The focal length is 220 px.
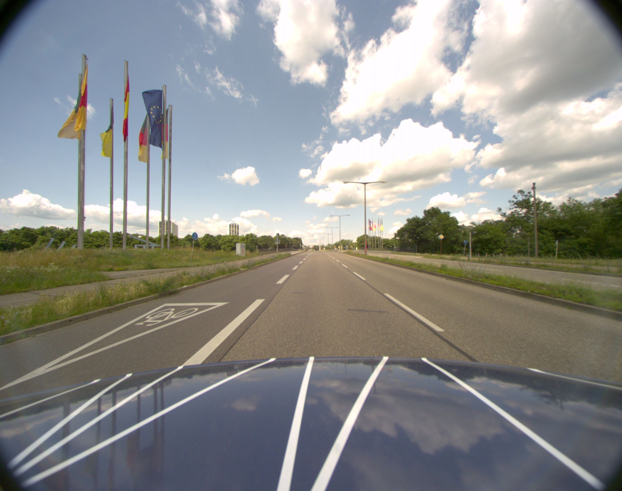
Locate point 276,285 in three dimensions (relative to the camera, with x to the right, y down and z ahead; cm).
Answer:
(-158, 168, 970)

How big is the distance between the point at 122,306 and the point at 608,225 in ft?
141

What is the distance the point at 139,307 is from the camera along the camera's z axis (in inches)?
263

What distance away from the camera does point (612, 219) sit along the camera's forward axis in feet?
78.5

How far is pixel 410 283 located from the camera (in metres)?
9.08

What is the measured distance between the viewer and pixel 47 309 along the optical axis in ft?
17.2

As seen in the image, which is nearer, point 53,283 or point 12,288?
point 12,288

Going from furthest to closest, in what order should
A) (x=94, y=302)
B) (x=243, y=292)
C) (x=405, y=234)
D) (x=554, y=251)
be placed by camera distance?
(x=405, y=234) → (x=554, y=251) → (x=243, y=292) → (x=94, y=302)

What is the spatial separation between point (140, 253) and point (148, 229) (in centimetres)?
955

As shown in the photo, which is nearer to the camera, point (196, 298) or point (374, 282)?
point (196, 298)

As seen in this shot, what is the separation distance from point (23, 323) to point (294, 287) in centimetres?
703

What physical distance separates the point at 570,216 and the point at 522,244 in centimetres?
720

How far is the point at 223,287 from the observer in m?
9.59

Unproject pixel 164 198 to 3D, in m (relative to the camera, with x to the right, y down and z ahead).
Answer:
(-16.68, -5.51, 24.56)

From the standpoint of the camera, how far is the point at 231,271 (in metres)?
13.3

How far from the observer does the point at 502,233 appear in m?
35.7

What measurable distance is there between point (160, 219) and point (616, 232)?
5695cm

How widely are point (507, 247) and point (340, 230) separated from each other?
35.7 m

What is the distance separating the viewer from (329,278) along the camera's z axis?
11303 millimetres

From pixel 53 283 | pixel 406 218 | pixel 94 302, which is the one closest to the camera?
pixel 94 302

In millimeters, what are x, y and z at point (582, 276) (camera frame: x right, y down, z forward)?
(14046, 1495, 11375)

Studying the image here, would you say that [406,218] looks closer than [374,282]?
No

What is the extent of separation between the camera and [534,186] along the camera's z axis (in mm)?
21650
